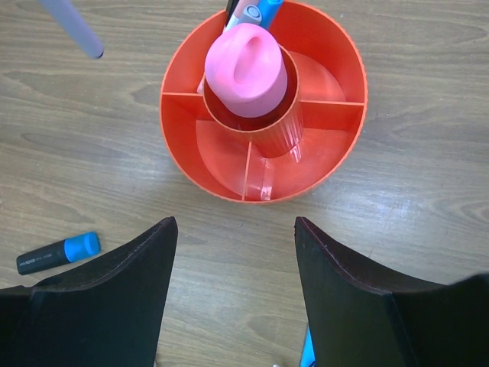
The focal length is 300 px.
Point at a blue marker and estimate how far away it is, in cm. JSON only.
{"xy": [75, 248], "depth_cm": 32.2}
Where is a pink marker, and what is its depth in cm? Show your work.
Pixel: (245, 68)
Endpoints: (220, 36), (276, 105)
Apparent size = √((276 − 220)² + (105 − 36)²) = 89 px
Physical size ≈ 4.8 cm
Depth = focal length × physical size ÷ apparent size = 300 × 4.8 ÷ 89 = 16.2 cm
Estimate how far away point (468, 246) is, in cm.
26.0
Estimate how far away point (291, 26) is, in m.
0.237
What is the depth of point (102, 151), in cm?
34.4
